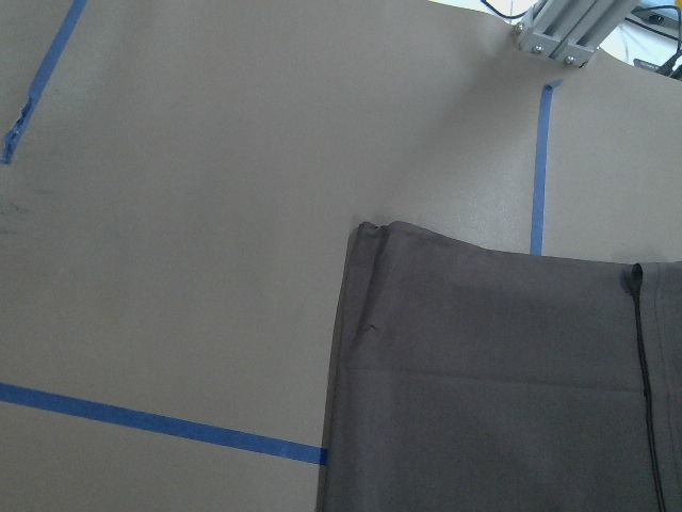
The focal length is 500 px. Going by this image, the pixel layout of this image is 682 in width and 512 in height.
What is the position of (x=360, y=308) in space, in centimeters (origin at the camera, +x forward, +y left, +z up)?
(35.5, -1.4, -3.6)

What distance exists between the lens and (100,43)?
385 mm

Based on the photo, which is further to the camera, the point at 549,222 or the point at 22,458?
the point at 549,222

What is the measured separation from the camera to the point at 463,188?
0.40 meters

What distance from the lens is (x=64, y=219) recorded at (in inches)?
13.30

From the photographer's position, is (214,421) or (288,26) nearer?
(214,421)

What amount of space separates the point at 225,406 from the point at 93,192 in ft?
0.57

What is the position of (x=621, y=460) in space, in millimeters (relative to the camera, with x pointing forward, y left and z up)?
(353, -201, -144)

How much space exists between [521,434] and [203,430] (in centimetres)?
21.6

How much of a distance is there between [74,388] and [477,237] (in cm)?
30.3

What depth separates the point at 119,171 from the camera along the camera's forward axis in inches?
13.99

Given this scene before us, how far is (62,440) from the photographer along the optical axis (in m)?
0.30

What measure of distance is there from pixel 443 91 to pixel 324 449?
1.008ft

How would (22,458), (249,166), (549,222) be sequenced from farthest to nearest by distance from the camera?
(549,222), (249,166), (22,458)

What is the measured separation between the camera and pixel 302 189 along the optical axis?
377mm

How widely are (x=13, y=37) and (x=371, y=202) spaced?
299 mm

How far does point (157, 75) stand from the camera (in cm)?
38.5

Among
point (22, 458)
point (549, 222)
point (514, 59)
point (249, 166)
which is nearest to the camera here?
point (22, 458)

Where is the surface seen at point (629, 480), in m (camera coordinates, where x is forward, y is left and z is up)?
(0.349, -0.204, -0.157)

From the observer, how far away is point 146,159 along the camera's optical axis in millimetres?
362

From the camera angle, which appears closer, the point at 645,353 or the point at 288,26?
the point at 645,353

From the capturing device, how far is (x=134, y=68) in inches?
15.08

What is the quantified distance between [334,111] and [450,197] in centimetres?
11.8
